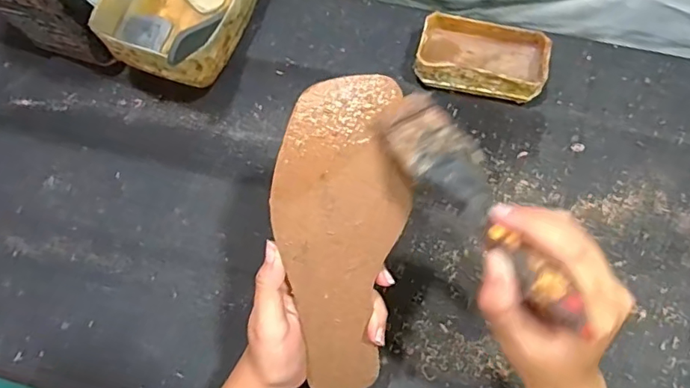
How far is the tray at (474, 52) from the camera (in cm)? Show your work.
Edges: (417, 47), (549, 71)
True size: about 13.7 cm
Size in the image = sqrt((549 - 417)^2 + (71 - 47)^2) = 134 px
Focal length: about 520 px
Depth = focal length * true size / size in the image = 520 * 13.7 / 134 = 53.2 cm
